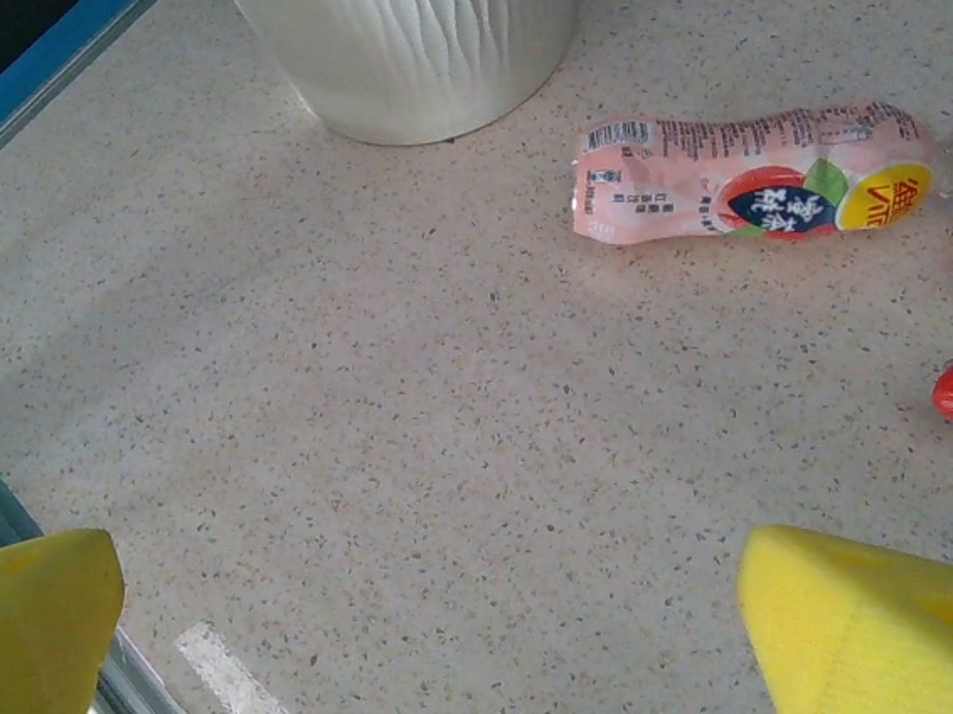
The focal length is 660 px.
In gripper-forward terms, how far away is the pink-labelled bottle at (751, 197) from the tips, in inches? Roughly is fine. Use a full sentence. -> Counting only the direction the gripper points, the pink-labelled bottle at (751, 197) is ahead of the jaw tips by 10in.
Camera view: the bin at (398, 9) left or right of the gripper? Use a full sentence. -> For alignment with the bin at (398, 9), the direction of travel is left.
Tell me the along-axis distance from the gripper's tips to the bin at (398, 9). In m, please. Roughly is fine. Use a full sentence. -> Projected onto the approach axis, the distance from the fingertips to the bin at (398, 9) comes to 0.30m.
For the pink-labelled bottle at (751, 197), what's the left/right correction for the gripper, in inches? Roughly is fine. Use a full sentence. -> The arm's lateral step to align the jaws with the pink-labelled bottle at (751, 197) is 7in to the right.
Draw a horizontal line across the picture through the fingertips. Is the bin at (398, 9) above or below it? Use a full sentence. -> In the picture, the bin at (398, 9) is above the fingertips.
